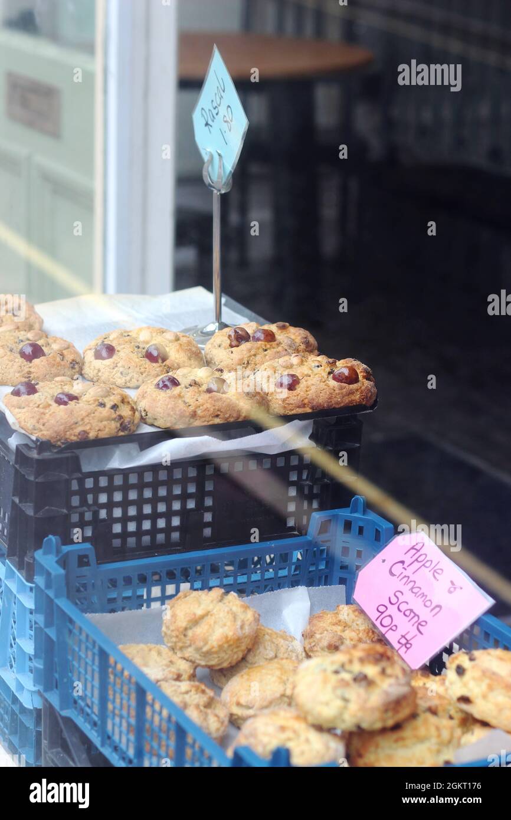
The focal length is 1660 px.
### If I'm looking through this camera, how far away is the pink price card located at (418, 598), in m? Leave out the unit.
1.10

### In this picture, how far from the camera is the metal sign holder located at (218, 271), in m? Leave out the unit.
1.36

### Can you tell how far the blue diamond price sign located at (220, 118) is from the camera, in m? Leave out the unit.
1.32

